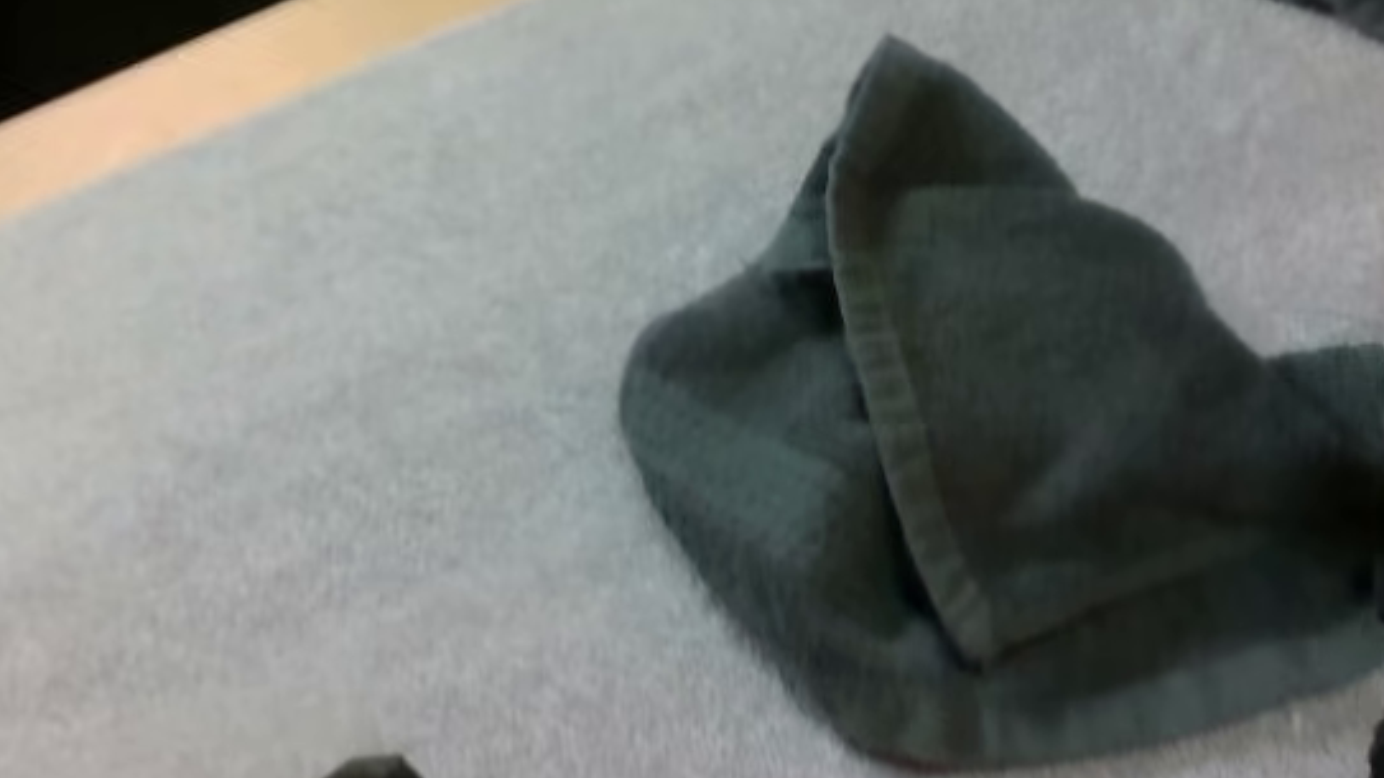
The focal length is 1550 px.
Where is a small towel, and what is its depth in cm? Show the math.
Pixel: (1020, 516)
Endpoints: (722, 289), (1328, 685)
Size in the image = √((1328 - 722)² + (685 - 289)²) = 724 px
Physical size ≈ 19.6 cm
Depth = focal length × physical size / size in the image = 1550 × 19.6 / 724 = 42.0 cm
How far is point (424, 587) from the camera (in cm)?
45.8
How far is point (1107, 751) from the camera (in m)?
0.396
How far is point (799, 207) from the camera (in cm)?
45.9
